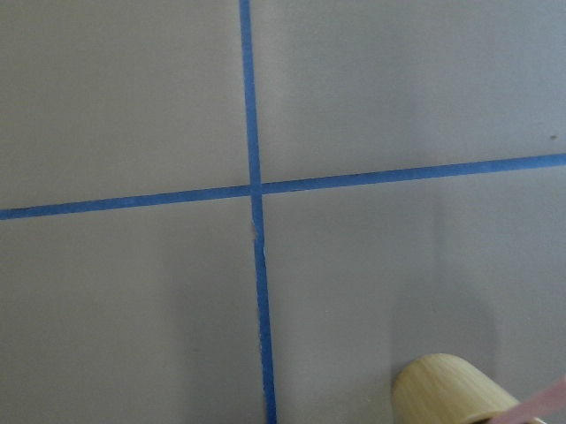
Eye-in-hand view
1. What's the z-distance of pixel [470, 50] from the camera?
approx. 368 mm
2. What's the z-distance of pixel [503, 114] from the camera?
approx. 360 mm
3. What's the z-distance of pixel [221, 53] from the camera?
approx. 389 mm
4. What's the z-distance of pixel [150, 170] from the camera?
approx. 385 mm
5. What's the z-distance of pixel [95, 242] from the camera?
approx. 383 mm
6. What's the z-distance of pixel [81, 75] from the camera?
approx. 400 mm
